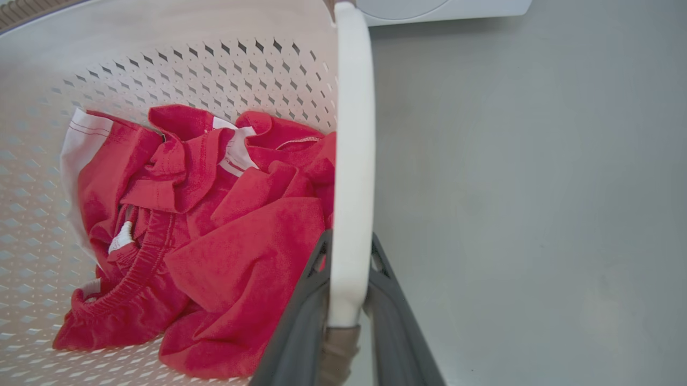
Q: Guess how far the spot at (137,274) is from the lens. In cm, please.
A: 17.9 cm.
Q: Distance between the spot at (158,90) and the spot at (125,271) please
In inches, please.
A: 5.3 in.
